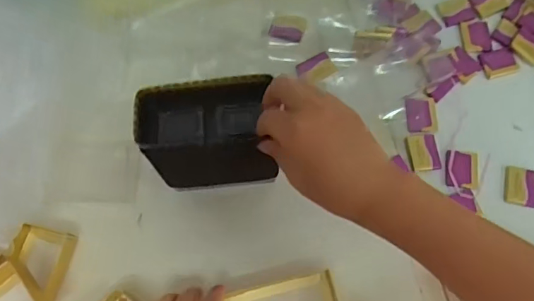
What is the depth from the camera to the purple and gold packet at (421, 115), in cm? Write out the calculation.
Edge pixels: (420, 98), (420, 132)
True span across the line of sight ≈ 3.7 cm
Span in pixels = 132 − 98 = 34 px
Focal length ≈ 460 px
Depth = focal length × true span / span in pixels = 460 × 3.7 / 34 = 50.1 cm
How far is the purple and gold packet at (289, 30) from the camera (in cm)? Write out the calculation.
Edge pixels: (269, 29), (306, 29)
True span across the line of sight ≈ 4.4 cm
Span in pixels = 306 − 269 = 37 px
Depth = focal length × true span / span in pixels = 460 × 4.4 / 37 = 54.7 cm
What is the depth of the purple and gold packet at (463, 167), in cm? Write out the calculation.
Edge pixels: (459, 150), (459, 187)
True span across the line of sight ≈ 3.9 cm
Span in pixels = 187 − 150 = 37 px
Depth = focal length × true span / span in pixels = 460 × 3.9 / 37 = 48.5 cm
